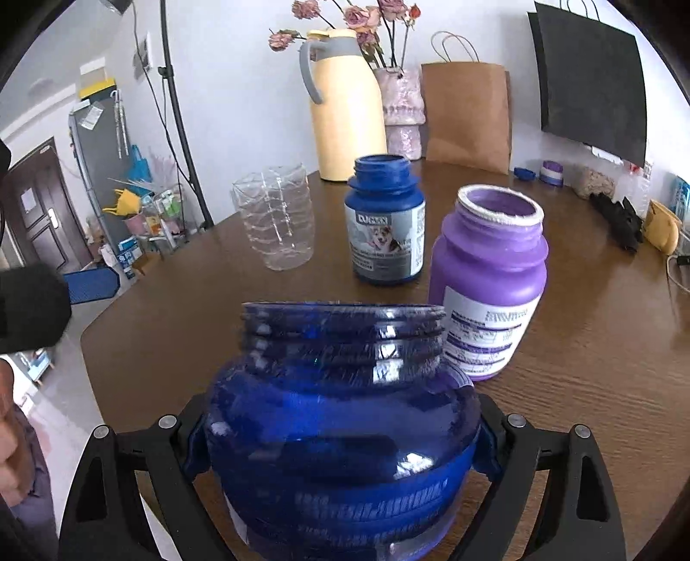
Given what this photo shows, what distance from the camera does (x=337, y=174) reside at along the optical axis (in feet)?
1.525

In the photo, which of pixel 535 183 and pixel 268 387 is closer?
pixel 268 387

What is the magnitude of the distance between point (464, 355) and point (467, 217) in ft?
0.230

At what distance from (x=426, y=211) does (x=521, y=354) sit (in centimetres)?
24.0

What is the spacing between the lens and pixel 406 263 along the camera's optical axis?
0.654 ft

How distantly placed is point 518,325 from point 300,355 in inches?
4.07

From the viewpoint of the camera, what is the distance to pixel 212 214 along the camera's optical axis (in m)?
1.377

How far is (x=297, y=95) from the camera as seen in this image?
0.678 m

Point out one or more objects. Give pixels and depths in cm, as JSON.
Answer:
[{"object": "flower vase", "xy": [401, 112], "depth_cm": 48.4}, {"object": "translucent blue jar", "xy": [341, 427], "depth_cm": 5.1}]

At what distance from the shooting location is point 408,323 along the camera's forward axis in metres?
0.065

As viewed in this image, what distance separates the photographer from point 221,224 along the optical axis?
390 millimetres

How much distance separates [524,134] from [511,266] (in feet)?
2.039

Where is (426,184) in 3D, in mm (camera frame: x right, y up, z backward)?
(150, 190, -423)

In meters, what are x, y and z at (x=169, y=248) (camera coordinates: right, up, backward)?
(-1.154, 0.293, -1.486)

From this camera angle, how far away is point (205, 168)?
3.818ft

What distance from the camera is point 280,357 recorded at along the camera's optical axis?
2.52 inches

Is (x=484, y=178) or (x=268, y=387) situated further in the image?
(x=484, y=178)

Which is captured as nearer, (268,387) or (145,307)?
(268,387)
